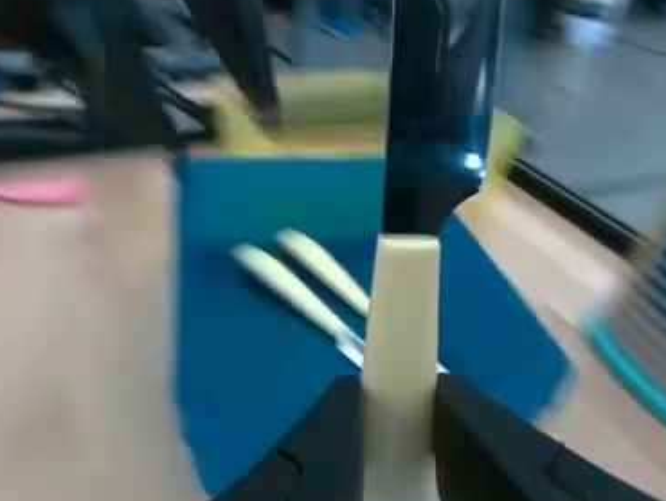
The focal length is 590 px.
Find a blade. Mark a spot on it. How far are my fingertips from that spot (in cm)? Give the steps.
Where the fingertips would meet: at (394, 399), depth ~ 10.9 cm
Blade: at (425, 163), depth ~ 9.9 cm
Forward = object depth - fingertip depth = 9.9 - 10.9 = -1.0 cm
Right of the fingertips ~ 0.4 cm
Down from the fingertips ~ -4.2 cm
Total distance = sqrt(forward**2 + right**2 + down**2) = sqrt((-1.0)**2 + 0.4**2 + (-4.2)**2) = 4.3 cm
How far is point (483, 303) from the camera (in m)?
0.38
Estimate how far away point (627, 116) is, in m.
3.50
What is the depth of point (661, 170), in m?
2.88
